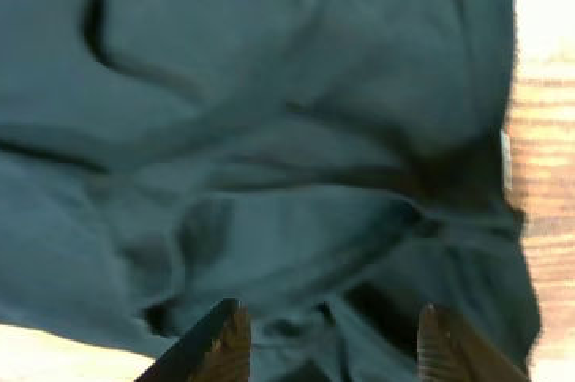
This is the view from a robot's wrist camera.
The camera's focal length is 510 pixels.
Looking at the image, does the black fabric located at (163, 134) sit to the right of the end effector? Yes or no?
No.
Report the distance the black fabric located at (163, 134) lies ahead of the fingertips along the gripper's heading. Roughly is fine. Reply in plain English.
Depth-wise, along the approach, the black fabric located at (163, 134) lies in front of the fingers by 18 cm.
